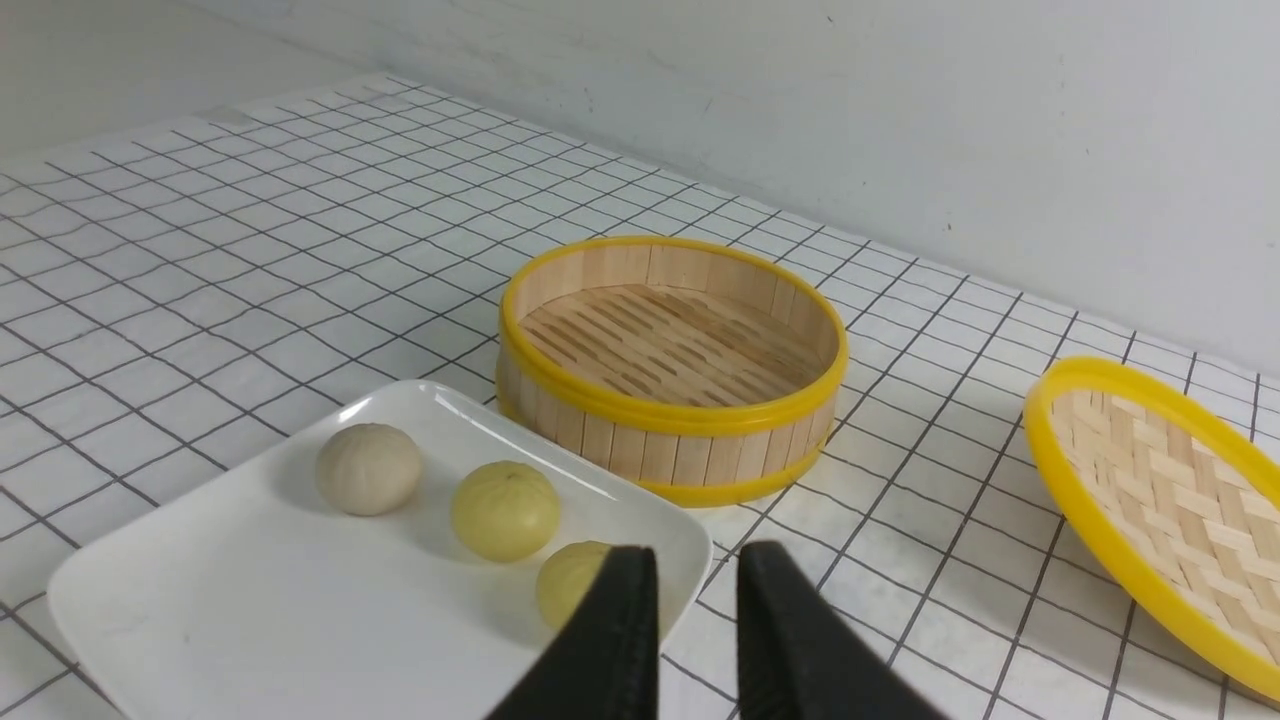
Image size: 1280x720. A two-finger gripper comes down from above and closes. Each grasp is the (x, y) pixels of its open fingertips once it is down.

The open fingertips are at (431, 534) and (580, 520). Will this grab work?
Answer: Yes

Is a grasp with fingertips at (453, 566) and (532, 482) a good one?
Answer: Yes

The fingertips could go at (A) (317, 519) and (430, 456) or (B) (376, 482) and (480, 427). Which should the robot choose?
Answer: A

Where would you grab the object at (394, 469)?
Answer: [[302, 488], [440, 477]]

